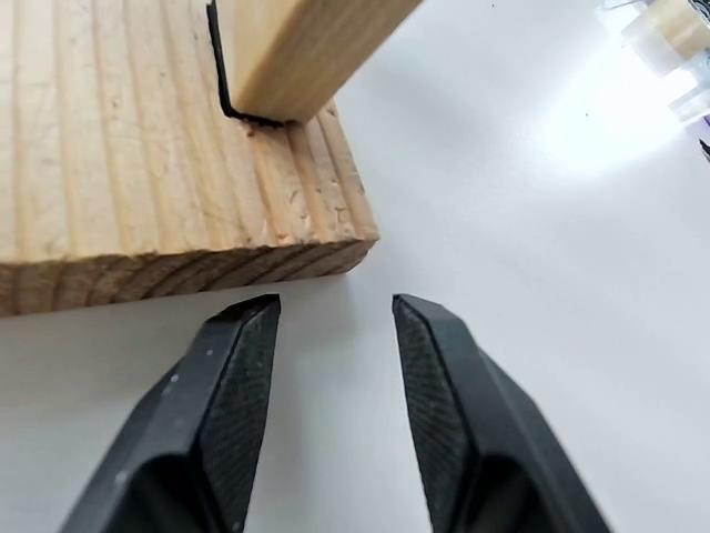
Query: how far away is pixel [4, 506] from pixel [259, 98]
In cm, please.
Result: 10.1 centimetres
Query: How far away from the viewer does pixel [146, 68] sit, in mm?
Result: 83 millimetres
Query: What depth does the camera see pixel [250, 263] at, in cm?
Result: 8.6 centimetres
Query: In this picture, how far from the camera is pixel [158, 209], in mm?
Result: 72 millimetres
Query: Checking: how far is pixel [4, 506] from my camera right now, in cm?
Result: 6.1 centimetres
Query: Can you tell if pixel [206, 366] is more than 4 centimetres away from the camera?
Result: Yes
